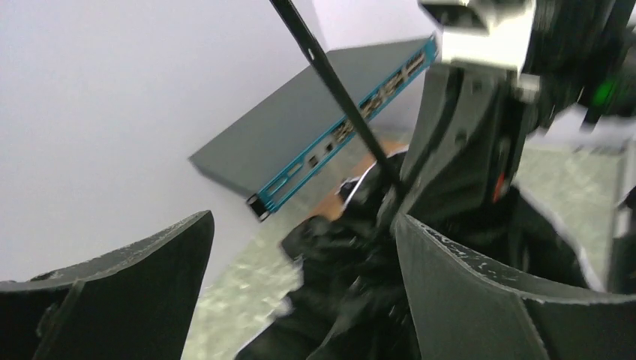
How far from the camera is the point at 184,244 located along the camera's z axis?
116 millimetres

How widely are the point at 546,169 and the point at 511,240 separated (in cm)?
55.8

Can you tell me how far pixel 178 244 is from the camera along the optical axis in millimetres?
111

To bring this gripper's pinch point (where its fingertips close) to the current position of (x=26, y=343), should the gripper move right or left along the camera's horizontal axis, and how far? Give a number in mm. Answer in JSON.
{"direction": "left", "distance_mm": 45}

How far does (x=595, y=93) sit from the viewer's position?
0.25 meters

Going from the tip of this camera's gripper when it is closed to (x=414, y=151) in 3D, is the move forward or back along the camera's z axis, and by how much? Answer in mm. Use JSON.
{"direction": "forward", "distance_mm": 85}

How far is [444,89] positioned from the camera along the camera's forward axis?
0.22m

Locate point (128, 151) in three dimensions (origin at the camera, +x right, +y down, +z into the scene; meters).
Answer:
(-0.349, -0.056, 0.594)

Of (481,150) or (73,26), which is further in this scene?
(73,26)

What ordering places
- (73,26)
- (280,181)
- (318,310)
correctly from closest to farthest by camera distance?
(318,310) < (280,181) < (73,26)

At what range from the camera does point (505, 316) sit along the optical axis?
6.2 cm

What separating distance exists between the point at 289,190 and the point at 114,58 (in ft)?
1.28

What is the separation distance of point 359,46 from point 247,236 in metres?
0.54

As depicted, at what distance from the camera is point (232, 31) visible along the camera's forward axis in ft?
2.33

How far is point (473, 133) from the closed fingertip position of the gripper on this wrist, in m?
0.13

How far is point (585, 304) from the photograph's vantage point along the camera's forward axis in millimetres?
44

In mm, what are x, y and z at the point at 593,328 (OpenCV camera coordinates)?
(40, 21, 46)

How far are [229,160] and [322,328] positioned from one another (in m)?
0.32

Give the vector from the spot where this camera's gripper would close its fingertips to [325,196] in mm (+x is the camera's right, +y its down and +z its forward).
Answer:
(27, 20, 721)

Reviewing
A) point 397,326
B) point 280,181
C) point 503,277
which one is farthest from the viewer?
point 280,181

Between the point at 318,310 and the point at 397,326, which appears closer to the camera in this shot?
the point at 397,326

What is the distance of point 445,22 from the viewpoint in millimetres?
222

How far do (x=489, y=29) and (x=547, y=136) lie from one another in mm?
708

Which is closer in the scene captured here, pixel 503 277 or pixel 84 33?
pixel 503 277

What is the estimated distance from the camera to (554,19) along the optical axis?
0.21 metres

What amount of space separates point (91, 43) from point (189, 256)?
0.57 metres

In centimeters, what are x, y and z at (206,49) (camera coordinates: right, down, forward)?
(-23.1, -27.8, 67.3)
